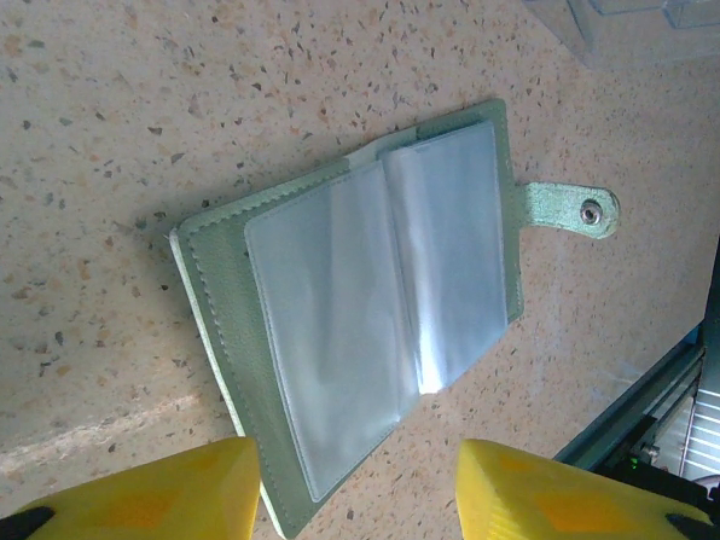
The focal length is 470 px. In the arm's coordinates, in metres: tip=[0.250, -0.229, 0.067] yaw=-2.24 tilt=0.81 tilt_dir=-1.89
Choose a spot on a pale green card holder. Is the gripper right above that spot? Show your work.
Pale green card holder: pixel (209, 247)
Where the gripper would land: (234, 388)
Offset right in the picture ≈ -0.005 m
Offset up in the picture ≈ 0.040 m
Picture right, in the arm's axes = (cos(yaw), sin(yaw)) = (cos(-2.24), sin(-2.24)) = (-0.620, -0.784)
Picture up, in the arm's axes = (-sin(yaw), cos(yaw)) = (0.784, -0.620)
Move = offset right × picture right + offset up × picture up = -0.005 × (-0.620, -0.784) + 0.040 × (0.784, -0.620) = (0.034, -0.021) m
Target = tip + move = (0.250, -0.229) + (0.034, -0.021) = (0.284, -0.250) m
Distance to move = √(0.034² + (-0.021)²) = 0.040 m
Lined up (within 0.02 m)? 0.040 ≥ 0.02, so no
